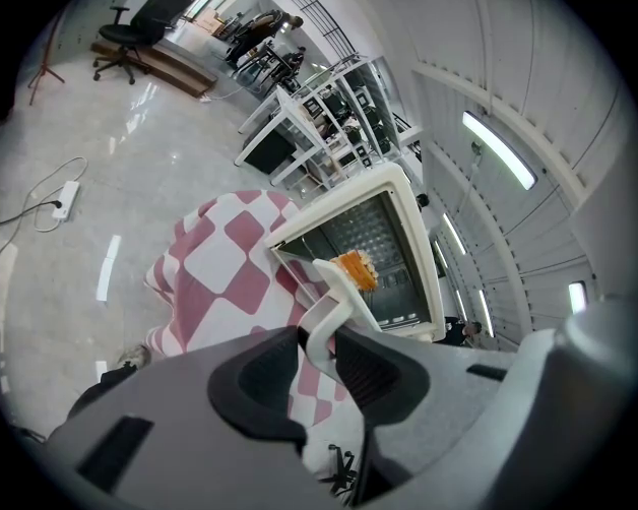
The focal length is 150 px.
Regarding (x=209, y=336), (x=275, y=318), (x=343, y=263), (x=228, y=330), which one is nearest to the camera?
(x=209, y=336)

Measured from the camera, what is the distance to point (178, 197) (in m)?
0.74

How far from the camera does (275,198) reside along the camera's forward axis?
1.298 ft

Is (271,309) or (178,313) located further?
(271,309)

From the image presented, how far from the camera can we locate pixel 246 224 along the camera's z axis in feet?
0.93

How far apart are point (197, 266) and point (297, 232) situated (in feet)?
0.53

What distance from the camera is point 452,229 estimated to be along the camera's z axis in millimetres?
3405

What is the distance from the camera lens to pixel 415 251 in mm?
216

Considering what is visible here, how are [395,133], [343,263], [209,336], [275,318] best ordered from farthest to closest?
[395,133], [343,263], [275,318], [209,336]

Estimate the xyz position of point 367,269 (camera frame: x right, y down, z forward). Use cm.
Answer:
(10.0, 3.1, 31.0)

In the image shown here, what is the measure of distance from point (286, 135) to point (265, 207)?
64.46 inches

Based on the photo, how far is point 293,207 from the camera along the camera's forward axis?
45.2 centimetres

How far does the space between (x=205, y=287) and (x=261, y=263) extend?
11.4cm

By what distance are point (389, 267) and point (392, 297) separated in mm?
123

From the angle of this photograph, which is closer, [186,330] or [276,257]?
[186,330]

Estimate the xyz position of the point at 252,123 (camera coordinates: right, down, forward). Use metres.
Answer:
(-1.026, -2.052, 1.820)

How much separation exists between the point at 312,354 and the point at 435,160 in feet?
16.25

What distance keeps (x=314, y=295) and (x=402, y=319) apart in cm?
23.7

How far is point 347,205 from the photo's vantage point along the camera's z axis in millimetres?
204

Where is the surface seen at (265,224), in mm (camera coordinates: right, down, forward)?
(-120, -70, 329)

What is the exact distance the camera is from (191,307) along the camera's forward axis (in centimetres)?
15.6

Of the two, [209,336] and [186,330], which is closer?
[186,330]

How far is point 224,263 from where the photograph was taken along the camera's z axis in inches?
8.56
